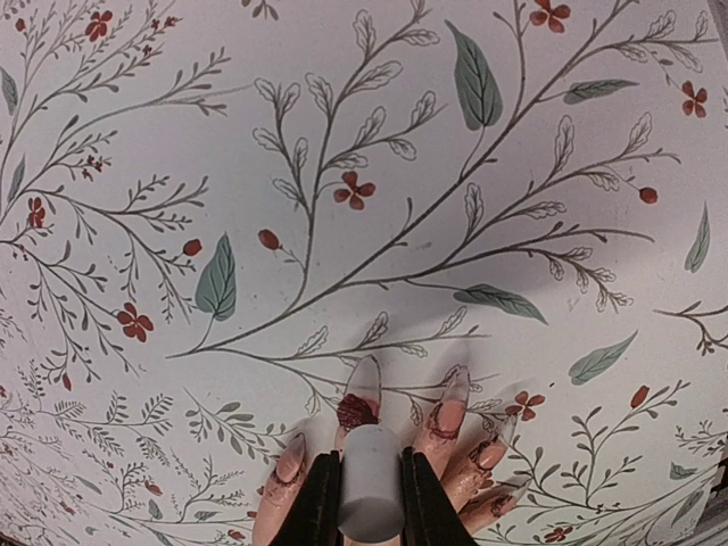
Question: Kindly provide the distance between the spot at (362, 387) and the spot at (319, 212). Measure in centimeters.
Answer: 6.5 cm

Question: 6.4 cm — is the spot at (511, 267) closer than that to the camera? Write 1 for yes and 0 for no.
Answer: 0

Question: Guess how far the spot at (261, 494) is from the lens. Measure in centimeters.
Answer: 16.7 cm

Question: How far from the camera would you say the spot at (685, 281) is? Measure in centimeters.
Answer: 11.4 cm

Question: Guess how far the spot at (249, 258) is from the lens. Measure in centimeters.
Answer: 13.0 cm

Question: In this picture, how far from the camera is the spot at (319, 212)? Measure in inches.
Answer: 4.8 in

